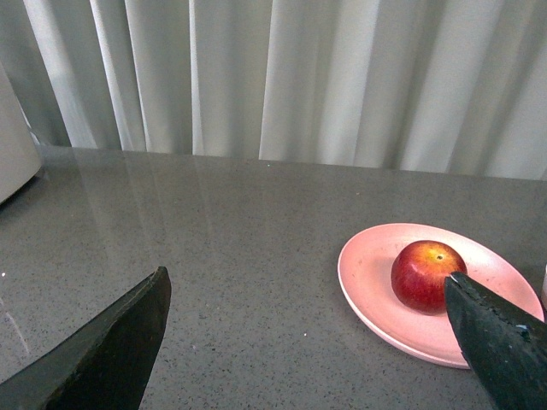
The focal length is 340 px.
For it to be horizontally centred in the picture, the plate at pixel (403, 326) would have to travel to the left.
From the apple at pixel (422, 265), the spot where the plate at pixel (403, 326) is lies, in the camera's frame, 1.7 cm left, 6.8 cm down and 0.8 cm forward.
